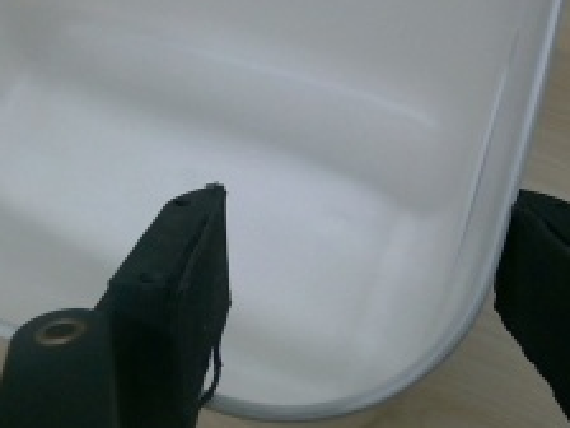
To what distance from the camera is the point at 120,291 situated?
0.07 m

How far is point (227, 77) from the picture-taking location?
0.919ft

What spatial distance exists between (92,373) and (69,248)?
211 millimetres

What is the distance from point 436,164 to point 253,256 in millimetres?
92

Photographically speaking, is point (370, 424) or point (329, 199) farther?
point (329, 199)

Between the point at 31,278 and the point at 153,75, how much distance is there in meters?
0.12

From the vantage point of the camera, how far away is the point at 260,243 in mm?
248

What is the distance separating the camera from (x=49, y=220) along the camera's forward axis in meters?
0.26

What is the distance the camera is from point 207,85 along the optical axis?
28.1 cm

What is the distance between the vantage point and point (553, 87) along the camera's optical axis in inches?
10.88

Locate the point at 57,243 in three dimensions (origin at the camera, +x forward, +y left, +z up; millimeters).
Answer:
(258, 103, -13)

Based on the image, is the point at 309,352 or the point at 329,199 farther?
the point at 329,199

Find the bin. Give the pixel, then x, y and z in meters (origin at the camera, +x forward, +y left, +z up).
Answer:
(159,49), at (0.290, 0.065, 0.086)

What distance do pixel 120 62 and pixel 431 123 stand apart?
16.2 centimetres

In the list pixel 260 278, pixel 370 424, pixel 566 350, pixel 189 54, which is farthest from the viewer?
pixel 189 54

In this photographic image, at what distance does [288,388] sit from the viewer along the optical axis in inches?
8.68

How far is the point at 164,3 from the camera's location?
10.90 inches

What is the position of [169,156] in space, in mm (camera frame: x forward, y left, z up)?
(271, 56, 28)
